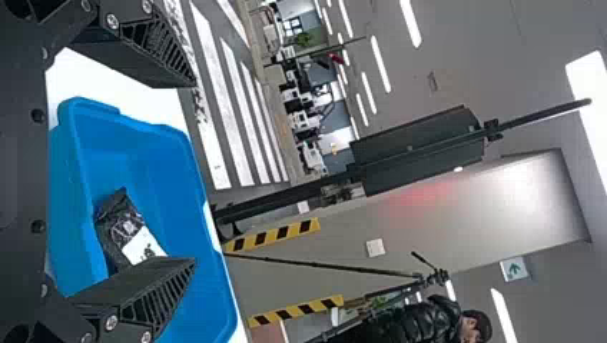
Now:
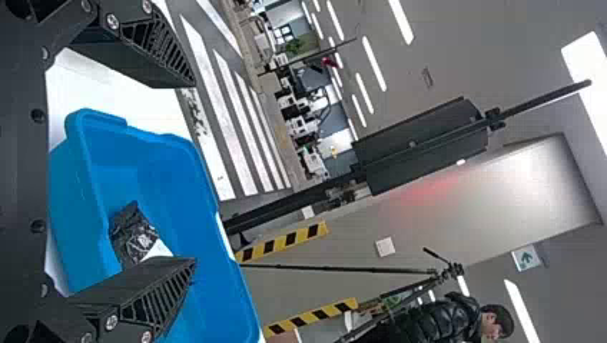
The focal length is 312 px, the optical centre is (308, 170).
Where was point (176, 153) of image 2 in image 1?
[169, 144]
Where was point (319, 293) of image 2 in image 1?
[305, 289]
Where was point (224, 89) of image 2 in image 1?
[228, 79]
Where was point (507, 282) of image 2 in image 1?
[493, 291]
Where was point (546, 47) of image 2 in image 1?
[551, 62]
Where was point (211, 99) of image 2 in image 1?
[214, 89]
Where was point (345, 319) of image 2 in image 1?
[332, 315]
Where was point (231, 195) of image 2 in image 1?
[227, 184]
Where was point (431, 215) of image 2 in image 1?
[423, 219]
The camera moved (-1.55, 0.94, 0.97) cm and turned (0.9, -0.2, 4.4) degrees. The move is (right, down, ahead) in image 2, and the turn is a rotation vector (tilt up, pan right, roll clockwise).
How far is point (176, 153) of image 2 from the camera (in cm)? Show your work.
Same point in image 1: (169, 144)
Lens distortion: small
Without the rotation = (169, 144) rotated by (-0.9, 0.2, -4.4) degrees = (169, 160)
Shift in x = 169 - 176 = -7 px, too small to triangulate
Estimated depth ≈ 47.2 cm
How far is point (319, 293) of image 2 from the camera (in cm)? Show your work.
Same point in image 1: (305, 289)
Lens distortion: small
Without the rotation = (305, 289) rotated by (-0.9, 0.2, -4.4) degrees = (315, 294)
Shift in x = 315 - 319 = -4 px, too small to triangulate
Estimated depth ≈ 246.6 cm
